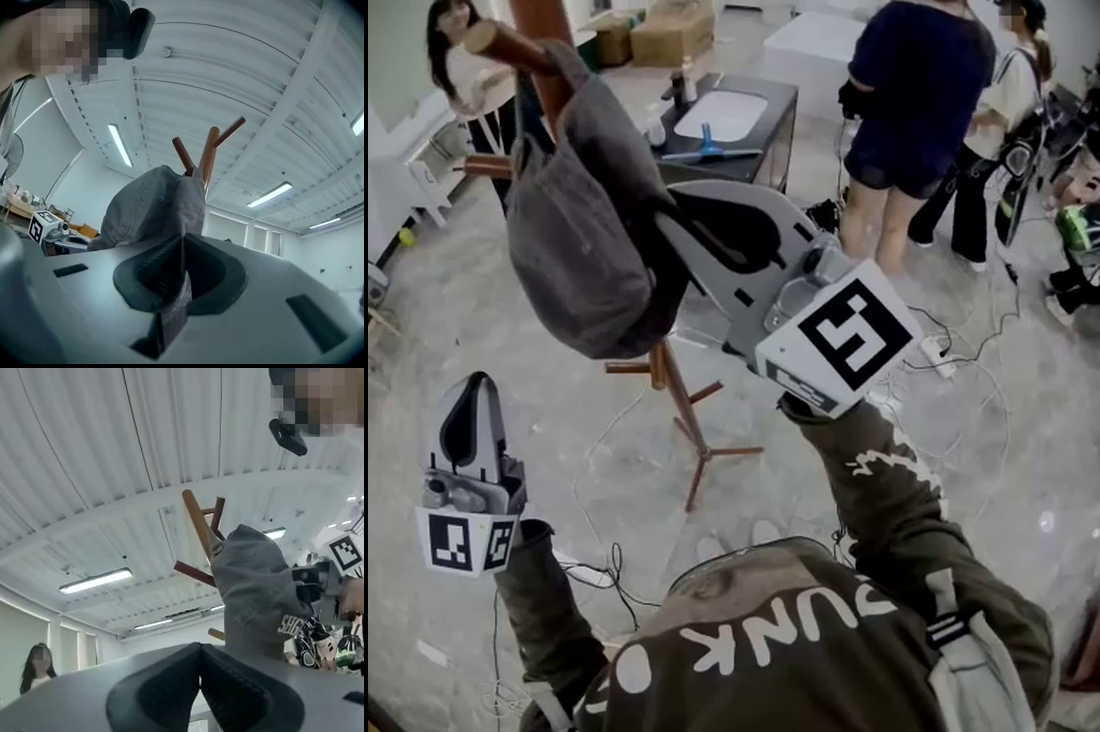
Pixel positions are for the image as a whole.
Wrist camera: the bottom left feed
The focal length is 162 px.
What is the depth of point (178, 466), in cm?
143.4
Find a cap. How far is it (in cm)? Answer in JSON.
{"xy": [255, 594], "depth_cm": 18.2}
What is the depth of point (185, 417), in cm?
106.9
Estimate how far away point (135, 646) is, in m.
4.512
